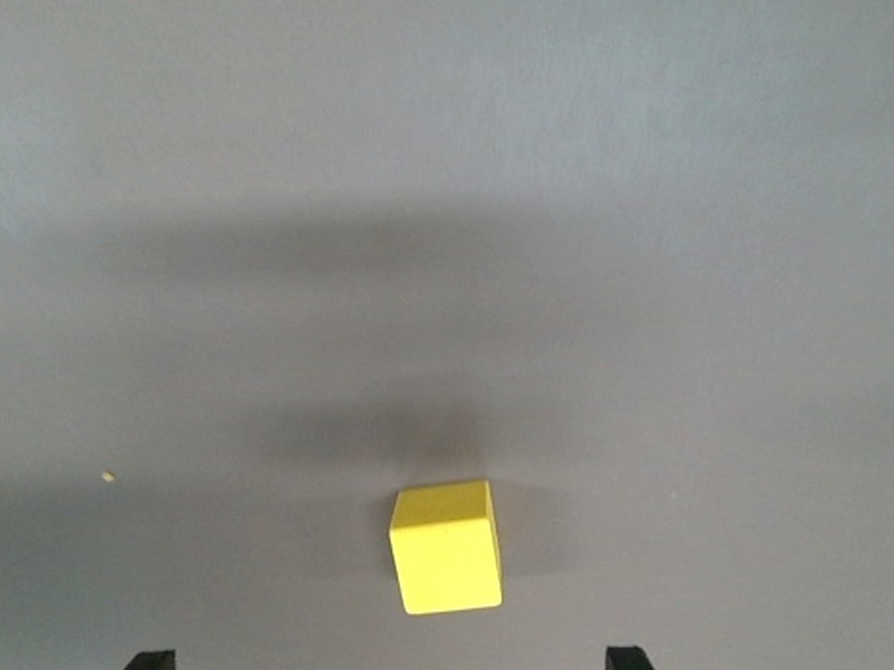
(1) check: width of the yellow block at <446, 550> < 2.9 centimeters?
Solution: no
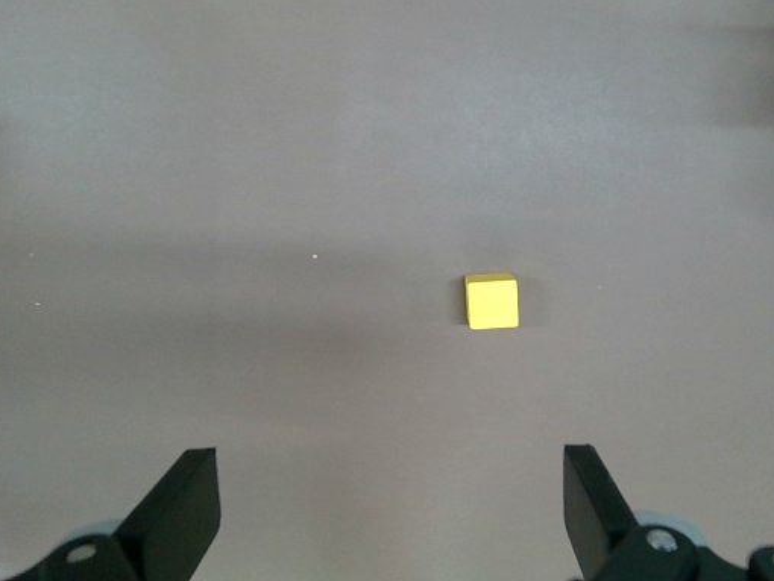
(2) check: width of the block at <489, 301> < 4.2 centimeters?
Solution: no
